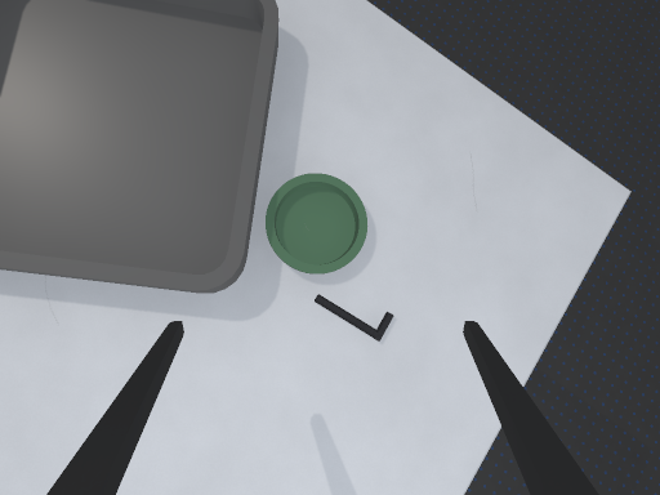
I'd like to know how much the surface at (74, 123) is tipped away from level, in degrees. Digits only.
0
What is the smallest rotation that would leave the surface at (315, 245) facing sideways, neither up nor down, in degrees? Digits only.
90
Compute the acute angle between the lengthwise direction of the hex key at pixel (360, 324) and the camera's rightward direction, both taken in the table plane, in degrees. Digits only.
31
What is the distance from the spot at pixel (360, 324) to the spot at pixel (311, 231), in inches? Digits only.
2.3
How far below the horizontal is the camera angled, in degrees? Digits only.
78
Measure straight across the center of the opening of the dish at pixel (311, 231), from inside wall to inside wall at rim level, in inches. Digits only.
1.8
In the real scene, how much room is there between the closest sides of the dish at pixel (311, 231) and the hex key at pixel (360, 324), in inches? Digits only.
0.4
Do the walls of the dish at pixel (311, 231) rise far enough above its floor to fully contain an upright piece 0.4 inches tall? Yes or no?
no
